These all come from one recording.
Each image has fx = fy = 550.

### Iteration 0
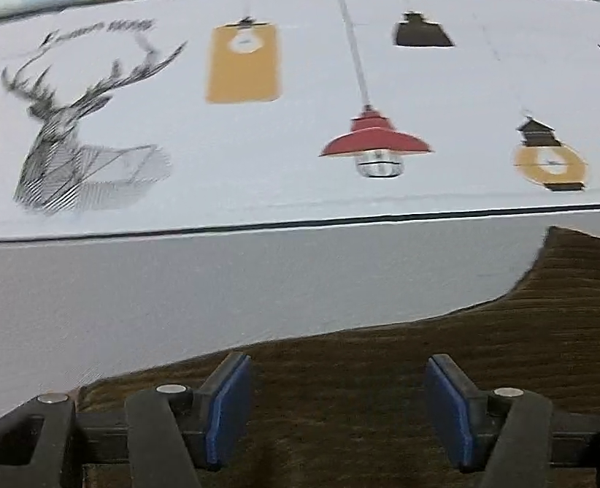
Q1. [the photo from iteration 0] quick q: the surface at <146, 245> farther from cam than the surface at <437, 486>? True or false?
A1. True.


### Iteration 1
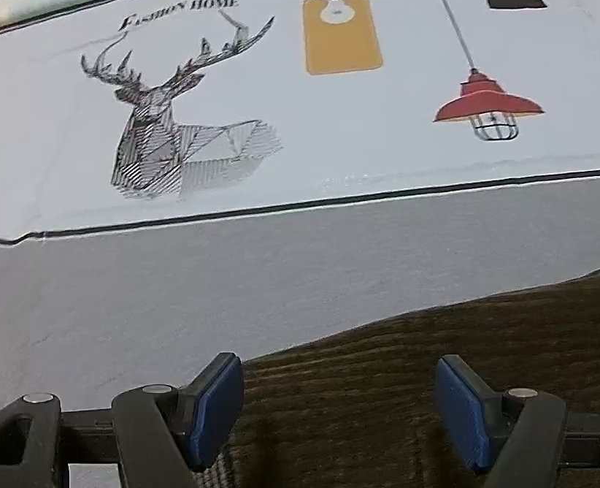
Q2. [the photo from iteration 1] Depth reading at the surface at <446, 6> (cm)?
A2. 43.9 cm.


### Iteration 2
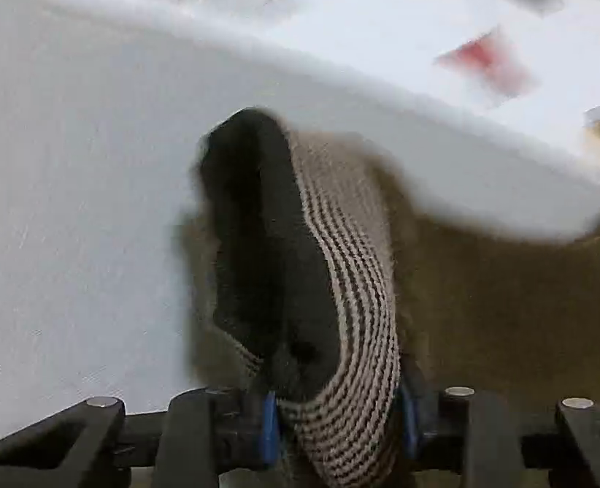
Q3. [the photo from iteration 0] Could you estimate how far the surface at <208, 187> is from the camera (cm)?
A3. 36.7 cm.

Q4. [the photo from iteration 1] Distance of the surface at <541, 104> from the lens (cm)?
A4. 35.5 cm.

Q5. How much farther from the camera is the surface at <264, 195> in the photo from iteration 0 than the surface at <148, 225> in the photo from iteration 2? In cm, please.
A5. 10.7 cm.

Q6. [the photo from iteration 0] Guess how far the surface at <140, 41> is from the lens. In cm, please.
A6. 47.8 cm.

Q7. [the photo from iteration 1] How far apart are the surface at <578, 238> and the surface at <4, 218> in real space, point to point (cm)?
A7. 39.7 cm.

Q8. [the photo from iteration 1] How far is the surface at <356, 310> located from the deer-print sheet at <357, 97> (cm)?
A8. 17.0 cm.

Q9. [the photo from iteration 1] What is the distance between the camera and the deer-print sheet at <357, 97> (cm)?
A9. 38.3 cm.

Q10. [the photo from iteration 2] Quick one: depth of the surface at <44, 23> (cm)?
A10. 27.8 cm.

